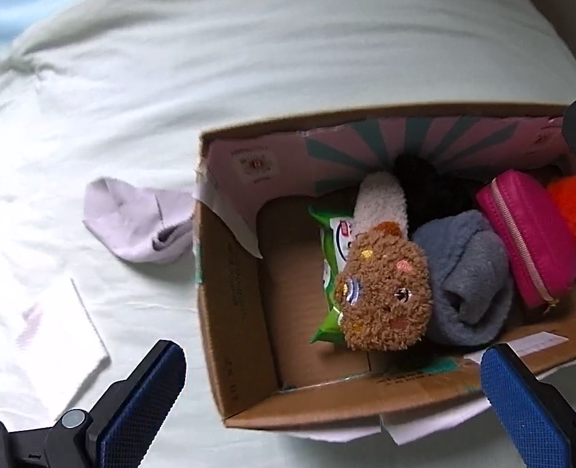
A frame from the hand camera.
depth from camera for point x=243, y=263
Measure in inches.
9.4 inches.

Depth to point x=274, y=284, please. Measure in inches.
10.5 inches.

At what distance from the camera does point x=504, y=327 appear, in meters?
0.222 meters.

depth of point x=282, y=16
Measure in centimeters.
36.3 centimeters.

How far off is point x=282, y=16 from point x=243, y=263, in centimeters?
30.7 centimeters.

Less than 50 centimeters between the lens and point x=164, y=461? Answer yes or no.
Yes.

